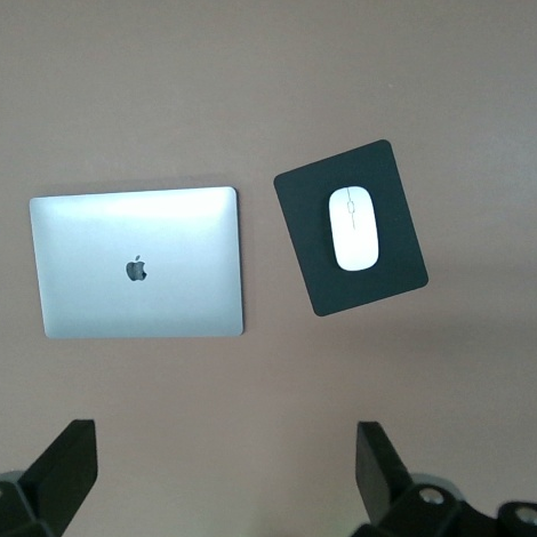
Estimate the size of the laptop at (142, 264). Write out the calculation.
Actual size ~ 30.4 cm
Endpoints: (37, 270), (239, 260)
Apparent size = sqrt((239 - 37)**2 + (270 - 260)**2) = 202 px
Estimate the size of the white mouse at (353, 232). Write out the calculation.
Actual size ~ 11.0 cm
Endpoints: (348, 188), (359, 270)
Apparent size = sqrt((359 - 348)**2 + (270 - 188)**2) = 83 px
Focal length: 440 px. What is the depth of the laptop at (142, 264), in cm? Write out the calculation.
Distance = focal length * actual size / apparent size = 440 * 30.4 / 202 = 66.2 cm
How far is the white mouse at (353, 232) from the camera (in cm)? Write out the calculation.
Distance = focal length * actual size / apparent size = 440 * 11.0 / 83 = 58.3 cm
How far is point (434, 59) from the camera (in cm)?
56.9
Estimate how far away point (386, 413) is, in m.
0.65
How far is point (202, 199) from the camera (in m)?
0.61
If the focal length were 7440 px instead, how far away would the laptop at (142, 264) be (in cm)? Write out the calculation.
Distance = focal length * actual size / apparent size = 7440 * 30.4 / 202 = 1119.7 cm
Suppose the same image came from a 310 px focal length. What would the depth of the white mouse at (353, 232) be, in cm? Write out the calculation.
Distance = focal length * actual size / apparent size = 310 * 11.0 / 83 = 41.1 cm
